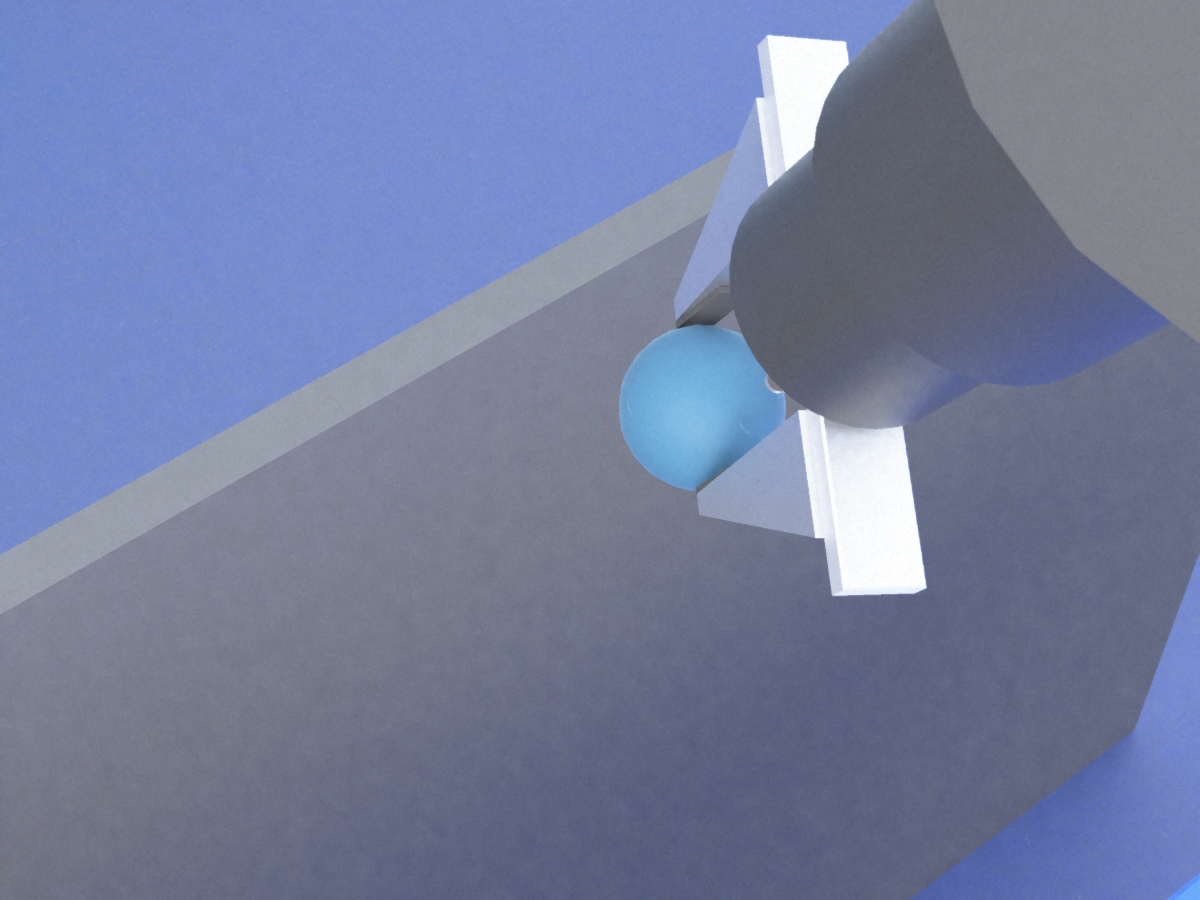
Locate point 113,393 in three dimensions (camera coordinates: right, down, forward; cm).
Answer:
(-40.4, -4.7, 172.1)

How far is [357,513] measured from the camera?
712 mm

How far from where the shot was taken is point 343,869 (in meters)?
0.875

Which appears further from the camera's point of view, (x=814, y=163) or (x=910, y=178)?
(x=814, y=163)

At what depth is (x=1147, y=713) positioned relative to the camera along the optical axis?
151.8cm

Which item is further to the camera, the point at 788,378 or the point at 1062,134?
the point at 788,378

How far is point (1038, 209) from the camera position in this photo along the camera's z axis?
32.0 centimetres

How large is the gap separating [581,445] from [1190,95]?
528 millimetres

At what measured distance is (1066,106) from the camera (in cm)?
27.5

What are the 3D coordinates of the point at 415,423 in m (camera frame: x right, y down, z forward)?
(-0.062, -0.009, 0.699)

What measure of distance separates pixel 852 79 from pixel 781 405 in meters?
0.137

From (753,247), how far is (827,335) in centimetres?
2.7

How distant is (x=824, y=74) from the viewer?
0.446 metres

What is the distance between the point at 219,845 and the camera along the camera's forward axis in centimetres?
79.8

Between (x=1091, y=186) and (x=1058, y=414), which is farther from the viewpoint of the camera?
(x=1058, y=414)

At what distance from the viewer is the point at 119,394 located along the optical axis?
172.0 centimetres

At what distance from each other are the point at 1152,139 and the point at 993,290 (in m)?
0.078
